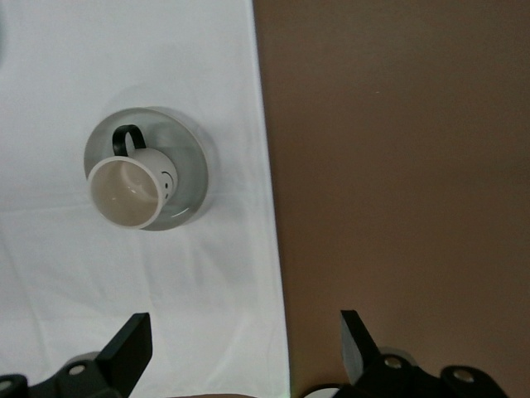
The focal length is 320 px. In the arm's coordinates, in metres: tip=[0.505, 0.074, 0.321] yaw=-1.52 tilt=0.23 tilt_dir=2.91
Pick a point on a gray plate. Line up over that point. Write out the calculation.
Gray plate: pixel (188, 164)
Going straight down, the gripper lands at: (271, 168)
Gap right in the picture ≈ -0.121 m
Gap up in the picture ≈ 0.006 m
Picture right, in the arm's axes = (cos(yaw), sin(yaw)) = (cos(-1.52), sin(-1.52)) = (0.051, -0.999)
Picture up, in the arm's axes = (-sin(yaw), cos(yaw)) = (0.999, 0.051)
Move = gap right * picture right + gap up * picture up = -0.121 * (0.051, -0.999) + 0.006 * (0.999, 0.051) = (0.000, 0.121) m
Target = tip + move = (0.505, 0.074) + (0.000, 0.121) = (0.505, 0.195) m
Distance to move = sqrt(0.000^2 + 0.121^2) = 0.121 m
Already lined up (within 0.02 m)? 0.121 >= 0.02, so no
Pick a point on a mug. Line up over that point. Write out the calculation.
Mug: pixel (129, 192)
Going straight down, the gripper lands at: (271, 168)
Gap right in the picture ≈ -0.210 m
Gap up in the picture ≈ -0.033 m
Picture right, in the arm's axes = (cos(yaw), sin(yaw)) = (cos(-1.52), sin(-1.52)) = (0.051, -0.999)
Picture up, in the arm's axes = (-sin(yaw), cos(yaw)) = (0.999, 0.051)
Move = gap right * picture right + gap up * picture up = -0.210 * (0.051, -0.999) + (-0.033) * (0.999, 0.051) = (-0.044, 0.208) m
Target = tip + move = (0.505, 0.074) + (-0.044, 0.208) = (0.461, 0.282) m
Distance to move = sqrt((-0.044)^2 + 0.208^2) = 0.213 m
Already lined up (within 0.02 m)? 0.213 >= 0.02, so no
